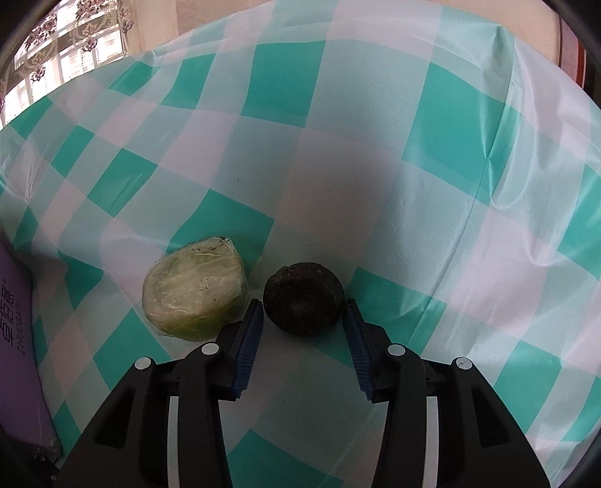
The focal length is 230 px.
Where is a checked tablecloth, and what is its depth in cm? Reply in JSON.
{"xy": [432, 158], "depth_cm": 9.3}
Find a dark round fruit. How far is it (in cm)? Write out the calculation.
Location: (303, 298)
Edge pixels: (279, 268), (327, 329)
Span in the image = √((327 − 279)² + (329 − 268)²) = 78 px
Real span ≈ 3.8 cm
Distance from the camera = focal length × real span / span in the image = 230 × 3.8 / 78 = 11.2 cm
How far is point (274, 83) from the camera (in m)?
0.12
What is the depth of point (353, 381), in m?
0.10
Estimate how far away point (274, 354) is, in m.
0.12
